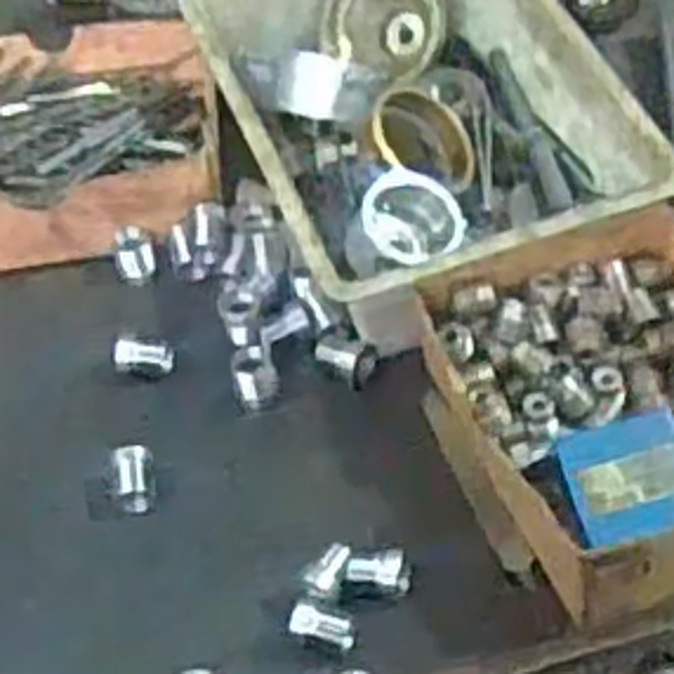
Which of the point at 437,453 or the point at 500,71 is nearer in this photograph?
the point at 437,453

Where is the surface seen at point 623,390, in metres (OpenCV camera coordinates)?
(0.127, 0.023, 0.574)

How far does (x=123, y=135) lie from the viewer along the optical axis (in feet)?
2.276

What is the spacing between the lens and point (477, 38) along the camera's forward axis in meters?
0.739

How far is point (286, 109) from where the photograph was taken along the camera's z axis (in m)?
0.673

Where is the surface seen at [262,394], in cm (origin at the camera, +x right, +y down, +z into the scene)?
(-3.4, 2.7, 60.7)

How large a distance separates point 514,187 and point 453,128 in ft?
0.141

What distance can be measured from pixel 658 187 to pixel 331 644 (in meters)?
0.255

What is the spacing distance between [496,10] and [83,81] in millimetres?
224

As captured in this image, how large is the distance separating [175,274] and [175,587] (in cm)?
17.3

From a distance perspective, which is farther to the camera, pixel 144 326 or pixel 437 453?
pixel 144 326

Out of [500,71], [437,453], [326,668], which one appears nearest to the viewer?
[326,668]

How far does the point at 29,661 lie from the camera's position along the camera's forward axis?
0.535 m

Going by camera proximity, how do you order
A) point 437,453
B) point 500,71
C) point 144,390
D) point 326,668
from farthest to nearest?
point 500,71 > point 144,390 > point 437,453 > point 326,668

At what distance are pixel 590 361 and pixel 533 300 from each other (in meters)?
0.039

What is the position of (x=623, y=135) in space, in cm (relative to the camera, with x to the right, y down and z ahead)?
(13.5, -9.5, 61.2)

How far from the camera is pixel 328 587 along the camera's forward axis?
51.8 cm

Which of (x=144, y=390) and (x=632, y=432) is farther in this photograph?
(x=144, y=390)

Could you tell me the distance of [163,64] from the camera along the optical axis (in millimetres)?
727

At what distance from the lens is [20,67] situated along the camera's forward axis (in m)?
0.719

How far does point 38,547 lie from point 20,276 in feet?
0.508

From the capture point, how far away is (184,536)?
57.2 cm

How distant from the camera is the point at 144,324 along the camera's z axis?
652 millimetres
